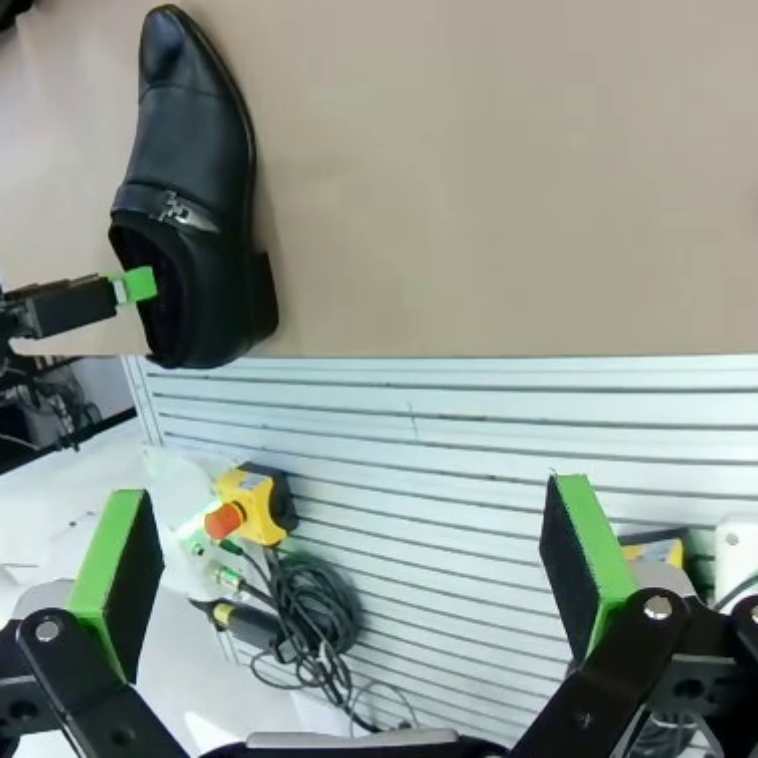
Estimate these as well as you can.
Would you mind estimating how wide the shoe near 185,197 is? Answer: About 100 mm across.
Estimate the physical length of the shoe near 185,197 from the picture. Answer: Estimated 270 mm.
How far off is the shoe near 185,197 from whoever took this picture? Answer: 498 mm from the camera.
